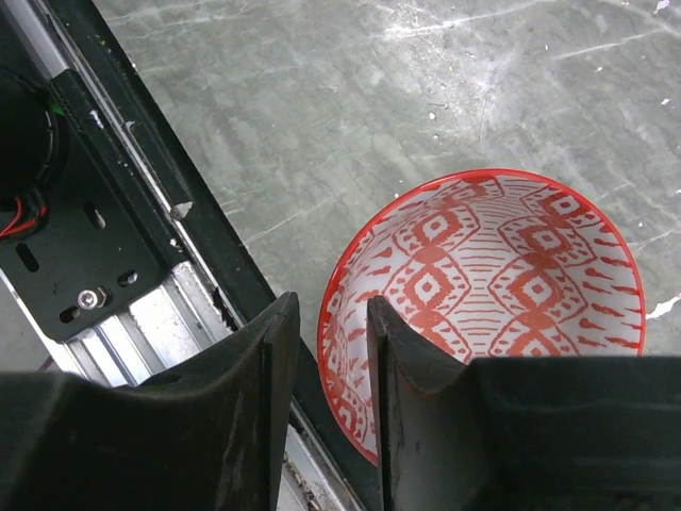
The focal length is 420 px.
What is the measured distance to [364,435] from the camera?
0.488 ft

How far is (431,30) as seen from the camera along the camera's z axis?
0.21 meters

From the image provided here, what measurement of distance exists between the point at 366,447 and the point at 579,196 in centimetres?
11.3

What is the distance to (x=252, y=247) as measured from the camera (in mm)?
218

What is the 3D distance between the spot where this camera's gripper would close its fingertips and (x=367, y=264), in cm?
2.6

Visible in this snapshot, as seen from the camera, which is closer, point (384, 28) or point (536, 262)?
point (536, 262)

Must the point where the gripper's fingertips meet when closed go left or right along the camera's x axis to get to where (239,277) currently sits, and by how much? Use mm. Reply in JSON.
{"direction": "left", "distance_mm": 57}

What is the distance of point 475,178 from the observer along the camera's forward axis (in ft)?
0.44

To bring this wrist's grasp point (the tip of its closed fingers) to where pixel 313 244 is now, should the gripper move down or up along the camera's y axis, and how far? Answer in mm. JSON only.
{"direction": "up", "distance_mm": 21}

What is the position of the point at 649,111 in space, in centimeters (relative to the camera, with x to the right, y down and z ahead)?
(15.6, -7.3, 21.4)

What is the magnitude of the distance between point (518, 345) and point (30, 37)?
286mm

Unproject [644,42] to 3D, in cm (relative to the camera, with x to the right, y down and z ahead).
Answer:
(15.2, -10.8, 21.3)

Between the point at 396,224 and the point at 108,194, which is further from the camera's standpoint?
the point at 108,194

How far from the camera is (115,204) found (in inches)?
8.20

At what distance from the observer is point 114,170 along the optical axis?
215mm

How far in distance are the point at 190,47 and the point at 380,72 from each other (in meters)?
0.10

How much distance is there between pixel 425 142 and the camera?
21.5 cm

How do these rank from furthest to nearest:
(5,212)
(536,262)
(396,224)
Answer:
(5,212), (536,262), (396,224)

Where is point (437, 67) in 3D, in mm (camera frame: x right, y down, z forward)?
(46, -95, 213)

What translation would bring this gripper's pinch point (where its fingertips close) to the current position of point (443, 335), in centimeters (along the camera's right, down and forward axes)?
(4.7, 2.2, 4.5)

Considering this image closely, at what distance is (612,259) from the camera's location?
0.15 m

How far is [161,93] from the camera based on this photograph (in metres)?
0.21

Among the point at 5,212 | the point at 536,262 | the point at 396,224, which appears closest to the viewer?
the point at 396,224

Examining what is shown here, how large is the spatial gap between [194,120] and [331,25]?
0.09m

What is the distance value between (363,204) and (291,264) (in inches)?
1.91
